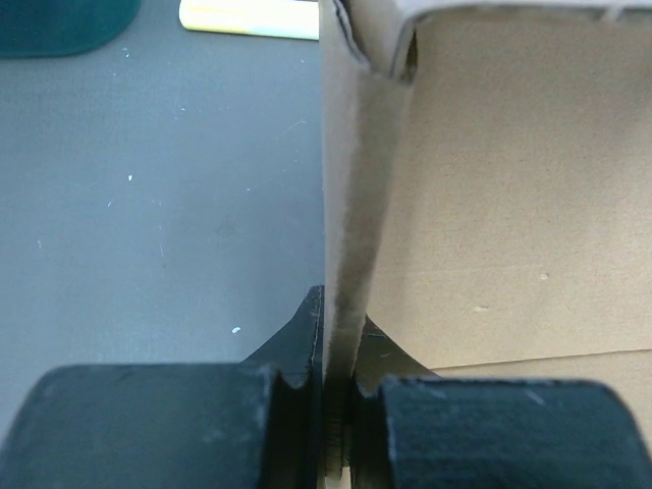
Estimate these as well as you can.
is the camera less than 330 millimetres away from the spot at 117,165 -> yes
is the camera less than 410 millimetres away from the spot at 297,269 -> yes
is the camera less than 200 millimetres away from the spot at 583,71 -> yes
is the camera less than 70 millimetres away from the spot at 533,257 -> no
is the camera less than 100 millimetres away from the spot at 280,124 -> no
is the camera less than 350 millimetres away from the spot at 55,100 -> yes
